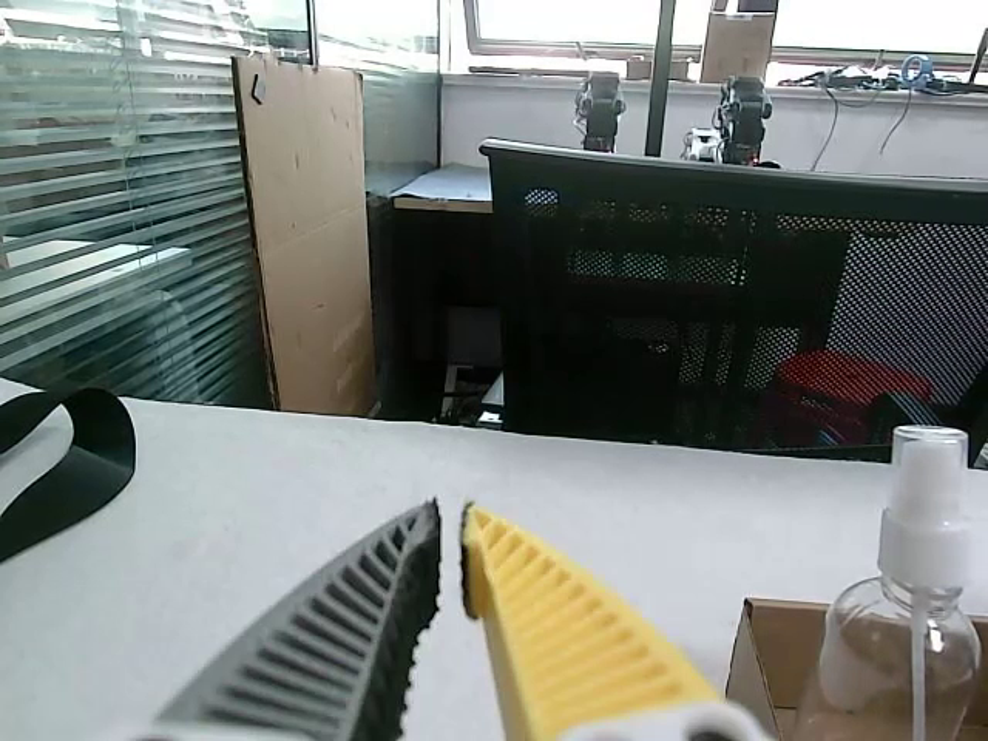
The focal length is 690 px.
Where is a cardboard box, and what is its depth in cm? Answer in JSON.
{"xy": [738, 37], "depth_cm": 159.7}
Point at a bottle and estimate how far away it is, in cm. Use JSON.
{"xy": [900, 652], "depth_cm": 18.0}
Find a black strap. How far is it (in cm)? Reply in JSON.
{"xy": [84, 482], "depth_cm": 41.8}
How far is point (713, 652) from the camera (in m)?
0.34
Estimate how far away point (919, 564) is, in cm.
17.7
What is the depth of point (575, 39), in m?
1.87
